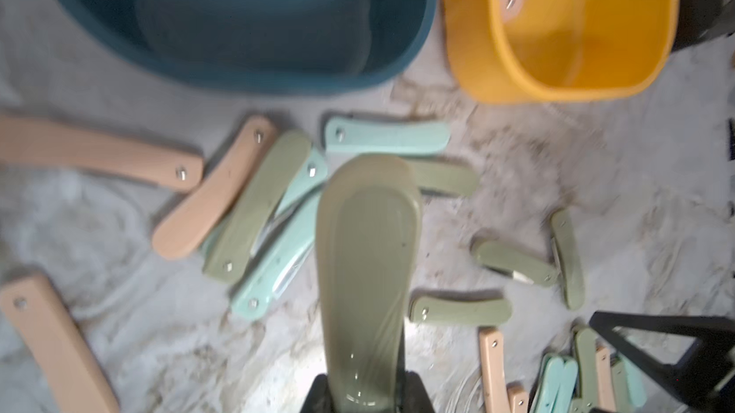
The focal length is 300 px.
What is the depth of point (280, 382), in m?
0.214
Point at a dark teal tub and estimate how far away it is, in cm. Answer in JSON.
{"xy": [315, 20], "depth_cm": 19.1}
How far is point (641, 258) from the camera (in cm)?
33.5
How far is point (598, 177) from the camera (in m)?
0.298
